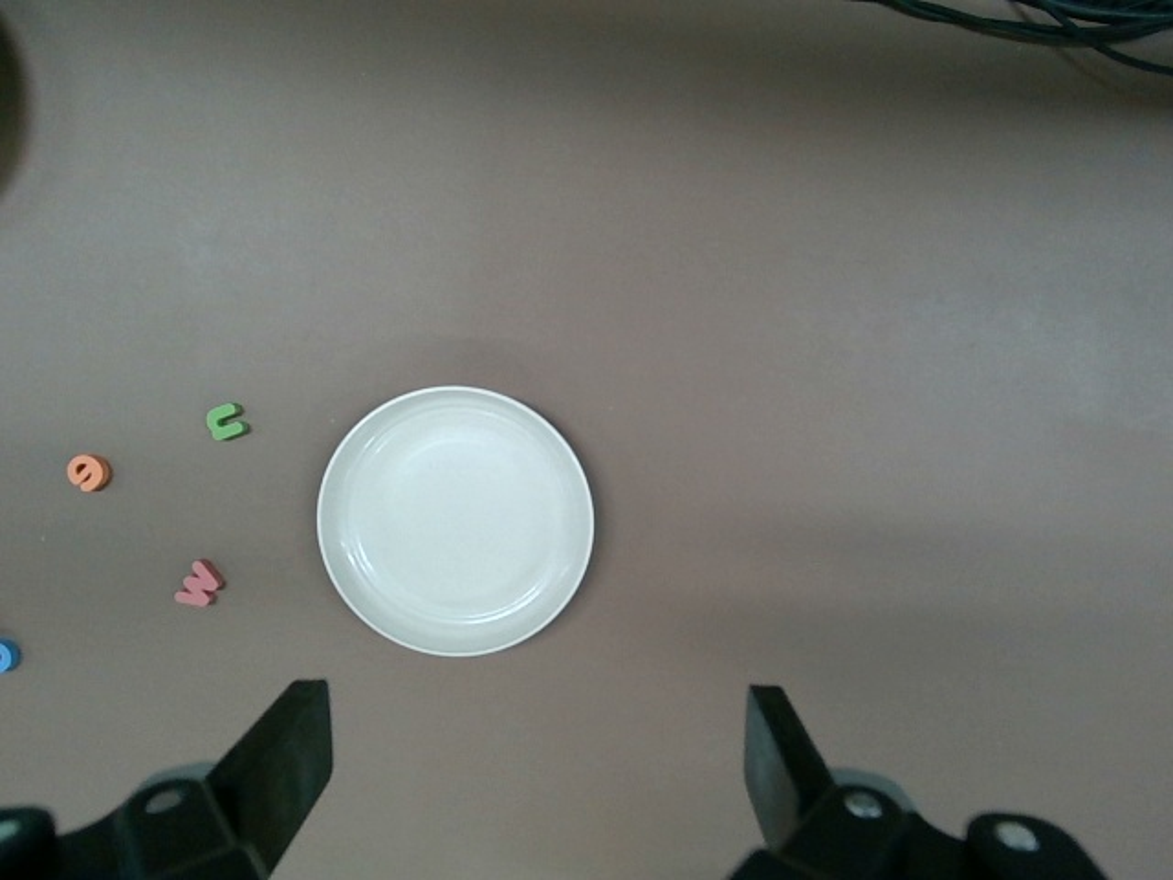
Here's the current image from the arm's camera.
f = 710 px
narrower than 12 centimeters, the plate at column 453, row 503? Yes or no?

no

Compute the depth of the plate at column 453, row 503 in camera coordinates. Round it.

around 53 centimeters

